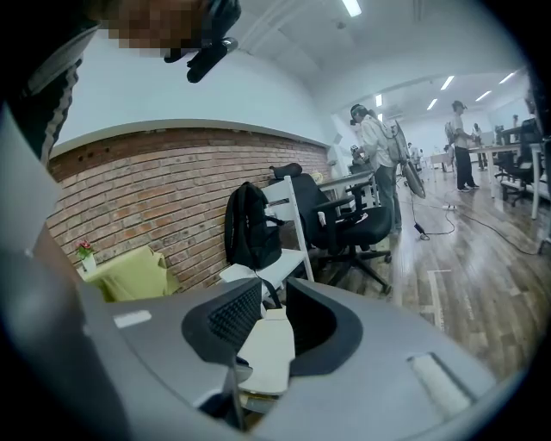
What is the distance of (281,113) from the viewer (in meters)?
1.265

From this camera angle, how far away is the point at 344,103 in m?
1.818

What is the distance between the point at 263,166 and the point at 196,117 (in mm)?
683

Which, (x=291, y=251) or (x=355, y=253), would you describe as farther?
(x=355, y=253)

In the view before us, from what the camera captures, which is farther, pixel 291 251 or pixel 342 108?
pixel 342 108

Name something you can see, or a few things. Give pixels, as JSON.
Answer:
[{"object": "lid", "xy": [267, 344]}, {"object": "brick wall", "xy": [146, 189]}]

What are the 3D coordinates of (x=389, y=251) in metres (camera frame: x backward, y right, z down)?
(-0.834, 0.916, 0.291)

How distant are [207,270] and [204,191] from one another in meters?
0.513

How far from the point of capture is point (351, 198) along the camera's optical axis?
0.540 m

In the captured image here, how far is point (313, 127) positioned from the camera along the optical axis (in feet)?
5.975

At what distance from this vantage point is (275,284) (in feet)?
1.723

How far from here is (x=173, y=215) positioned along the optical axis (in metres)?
0.647

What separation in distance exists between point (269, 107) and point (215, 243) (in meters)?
1.421

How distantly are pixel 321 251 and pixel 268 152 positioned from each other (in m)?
1.230

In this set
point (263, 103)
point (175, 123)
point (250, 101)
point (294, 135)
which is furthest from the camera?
point (294, 135)

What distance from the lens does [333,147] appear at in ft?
7.345

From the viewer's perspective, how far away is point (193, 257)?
69.9 centimetres

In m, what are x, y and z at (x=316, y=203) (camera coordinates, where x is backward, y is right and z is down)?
(-1.051, 0.334, -0.102)
